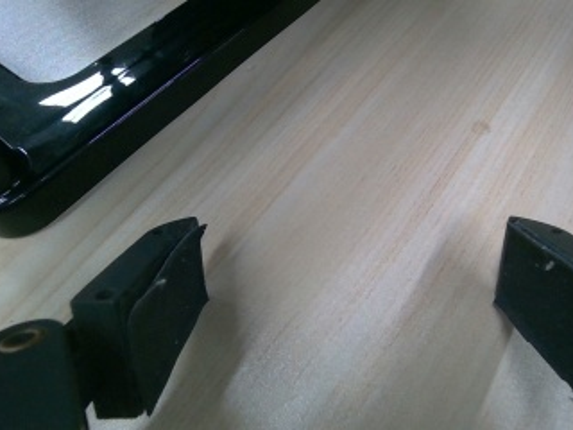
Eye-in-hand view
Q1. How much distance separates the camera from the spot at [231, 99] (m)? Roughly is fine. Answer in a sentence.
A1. It's 0.14 metres away.

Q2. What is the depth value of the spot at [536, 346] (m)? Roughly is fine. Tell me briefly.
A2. Estimated at 0.07 metres.

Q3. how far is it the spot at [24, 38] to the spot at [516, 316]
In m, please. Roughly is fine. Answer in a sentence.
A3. I get 0.19 metres.

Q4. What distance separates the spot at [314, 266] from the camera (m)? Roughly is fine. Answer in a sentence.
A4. The depth is 0.11 metres.

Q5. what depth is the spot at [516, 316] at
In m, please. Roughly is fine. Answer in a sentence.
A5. Its depth is about 0.08 metres.

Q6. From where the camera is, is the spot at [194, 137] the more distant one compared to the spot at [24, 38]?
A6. No.

